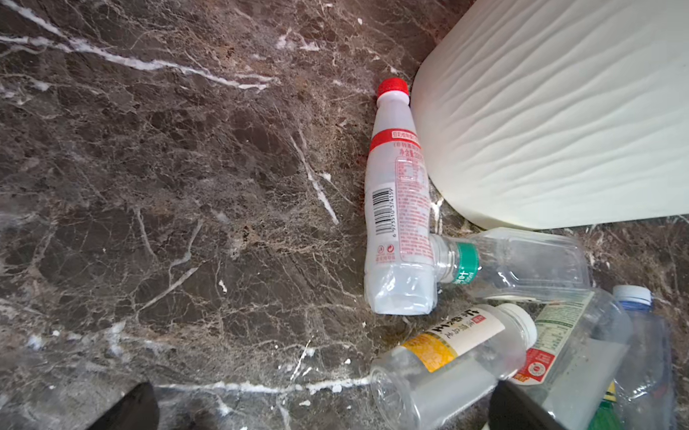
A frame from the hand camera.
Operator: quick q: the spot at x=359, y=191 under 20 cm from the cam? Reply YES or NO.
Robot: NO
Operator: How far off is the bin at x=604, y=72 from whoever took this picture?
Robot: 20.1 cm
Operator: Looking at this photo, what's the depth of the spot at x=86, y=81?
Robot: 23.2 cm
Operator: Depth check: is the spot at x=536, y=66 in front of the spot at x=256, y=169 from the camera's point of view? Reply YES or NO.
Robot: YES
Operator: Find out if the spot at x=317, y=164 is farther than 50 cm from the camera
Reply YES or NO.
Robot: NO
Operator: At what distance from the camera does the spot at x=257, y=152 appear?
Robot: 28.3 cm
